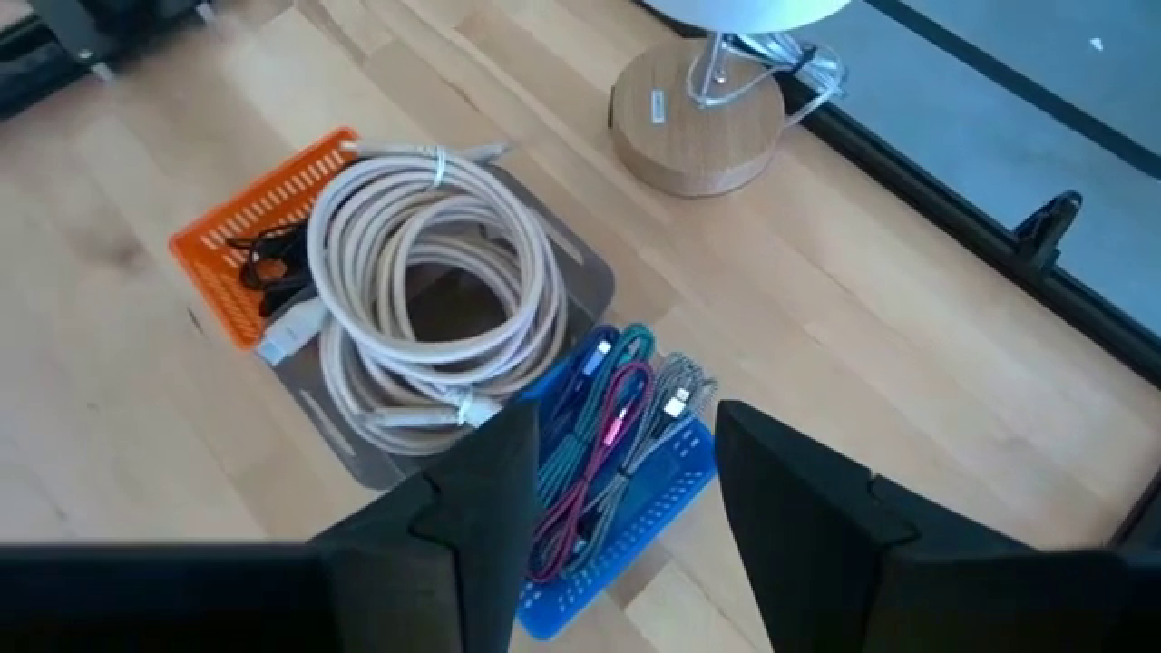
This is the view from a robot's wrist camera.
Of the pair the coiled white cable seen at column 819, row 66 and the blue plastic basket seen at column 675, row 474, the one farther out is the coiled white cable.
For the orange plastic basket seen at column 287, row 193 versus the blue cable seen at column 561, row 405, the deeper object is the orange plastic basket.
